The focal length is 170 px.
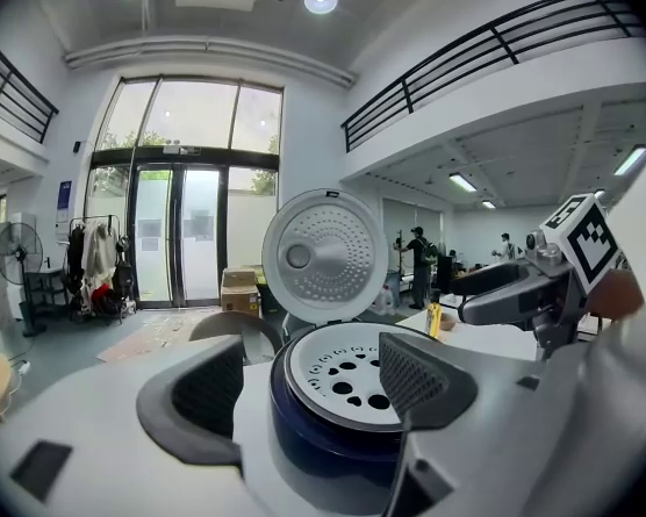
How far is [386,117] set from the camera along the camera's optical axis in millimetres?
2544

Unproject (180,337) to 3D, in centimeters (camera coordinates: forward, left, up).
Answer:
(184.0, 186.6, -107.0)

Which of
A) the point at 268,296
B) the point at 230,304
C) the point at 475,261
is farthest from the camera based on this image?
the point at 475,261

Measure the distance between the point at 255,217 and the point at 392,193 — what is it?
359.8 cm

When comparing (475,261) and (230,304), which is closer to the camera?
(230,304)

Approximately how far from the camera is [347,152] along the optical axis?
3504 mm

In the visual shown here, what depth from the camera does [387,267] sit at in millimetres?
404

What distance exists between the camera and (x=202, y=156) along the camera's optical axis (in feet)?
8.335

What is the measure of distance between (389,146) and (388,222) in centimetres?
245.1

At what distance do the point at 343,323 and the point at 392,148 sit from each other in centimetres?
288.8

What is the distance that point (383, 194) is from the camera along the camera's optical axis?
4345 millimetres

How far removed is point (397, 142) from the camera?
222.9 centimetres

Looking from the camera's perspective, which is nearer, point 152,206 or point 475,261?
point 152,206

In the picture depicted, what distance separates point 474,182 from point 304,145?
4334 mm

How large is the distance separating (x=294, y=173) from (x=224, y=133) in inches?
64.55

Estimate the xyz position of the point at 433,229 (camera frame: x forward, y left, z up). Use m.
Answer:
(5.808, -4.029, 1.025)

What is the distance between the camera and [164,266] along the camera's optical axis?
2467 millimetres

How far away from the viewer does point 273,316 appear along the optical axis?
275.6 centimetres

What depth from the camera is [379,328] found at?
1.073 feet

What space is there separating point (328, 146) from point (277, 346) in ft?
12.774

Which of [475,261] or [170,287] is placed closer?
[170,287]

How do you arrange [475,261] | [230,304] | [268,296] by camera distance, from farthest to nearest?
[475,261] > [268,296] > [230,304]

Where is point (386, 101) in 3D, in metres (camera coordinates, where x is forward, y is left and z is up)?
(2.431, -1.168, 2.796)
